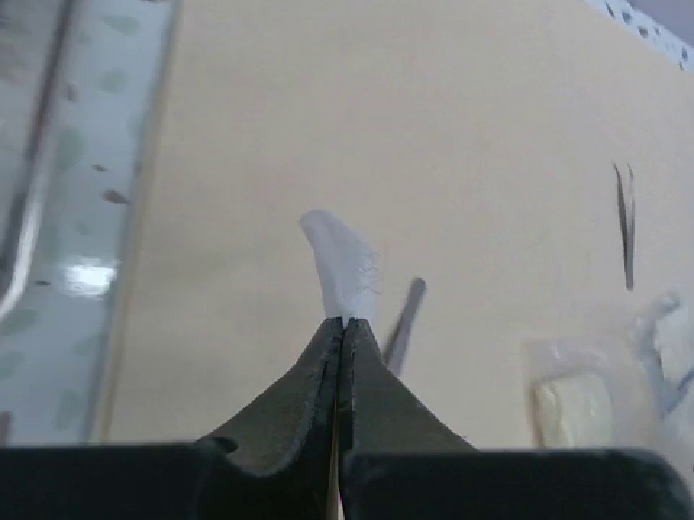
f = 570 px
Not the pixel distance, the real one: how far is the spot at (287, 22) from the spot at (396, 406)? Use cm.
A straight line from the spot at (287, 22) to the spot at (396, 406) would be 30.3 cm long.
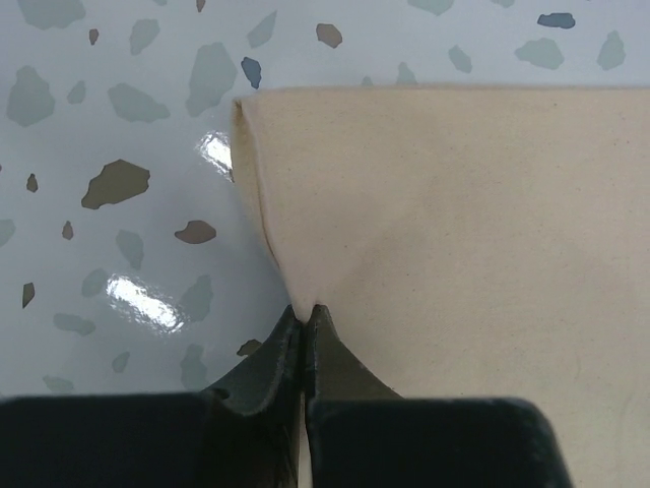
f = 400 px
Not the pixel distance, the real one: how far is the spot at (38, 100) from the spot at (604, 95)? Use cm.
A straight line from the spot at (38, 100) to the spot at (604, 95) would be 21.4 cm long.
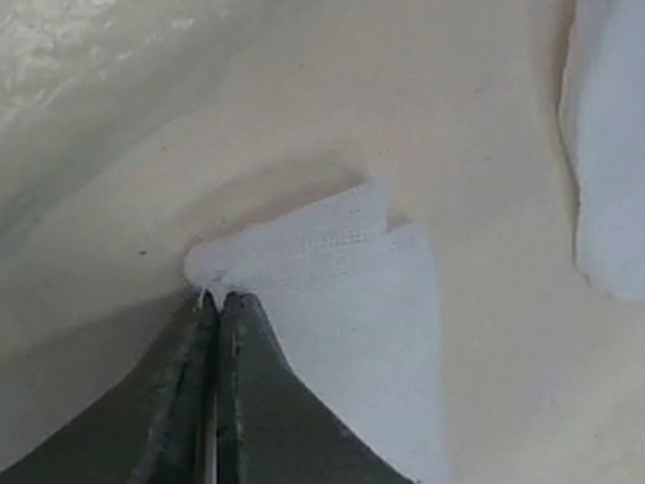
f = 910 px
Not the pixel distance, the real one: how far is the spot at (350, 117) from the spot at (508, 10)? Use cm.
A straight line from the spot at (350, 117) to the spot at (508, 10) would be 3.8 cm long.
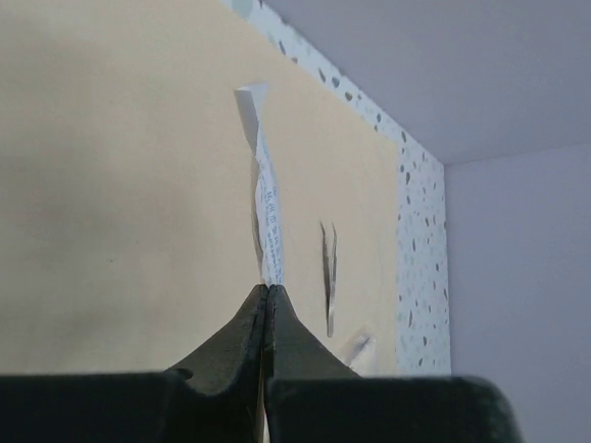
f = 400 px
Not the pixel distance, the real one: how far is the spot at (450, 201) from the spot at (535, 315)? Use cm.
A straight line from the spot at (450, 201) to the spot at (535, 315) would be 26.2 cm long.
